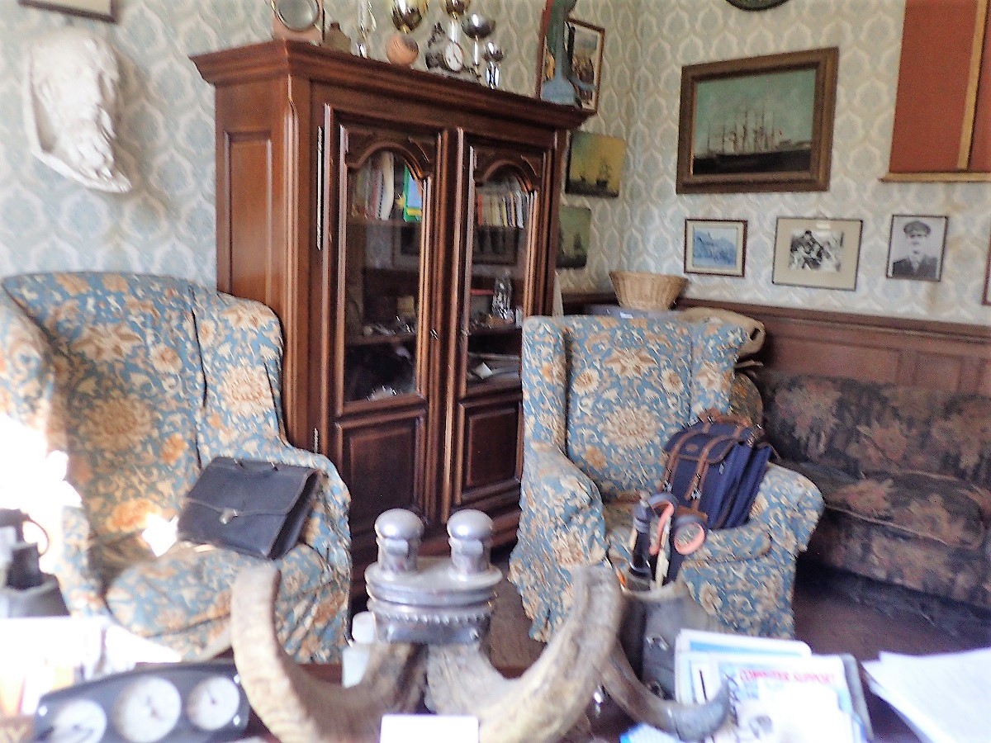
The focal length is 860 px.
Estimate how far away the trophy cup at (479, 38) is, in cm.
318.4
